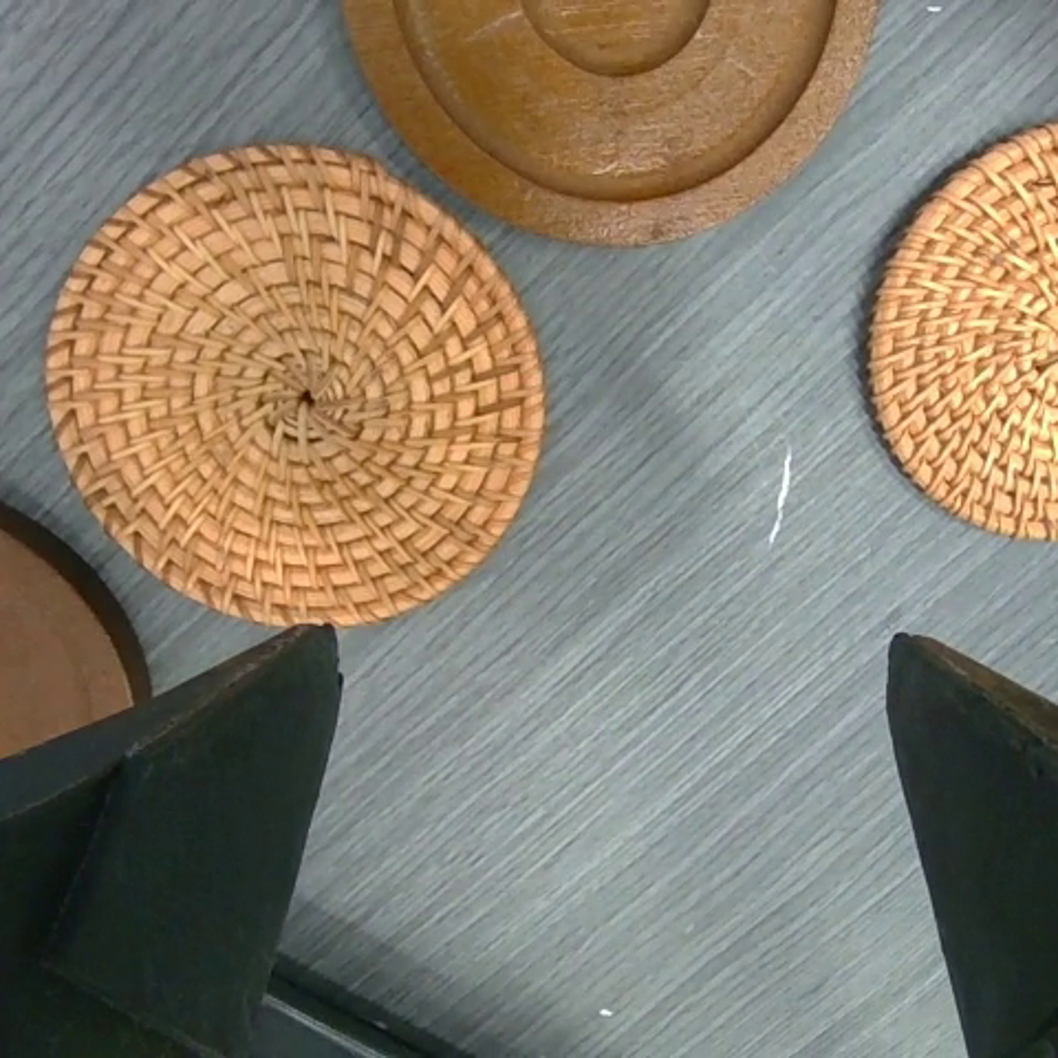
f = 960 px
### How wide is the woven coaster at (298, 408), so I know how far to open the claw in metres?
0.106

### From this vantage point, how far off is the darker coaster at (609, 115) in metres?
0.199

### Find the depth of the woven coaster at (298, 408). [metres]
0.212

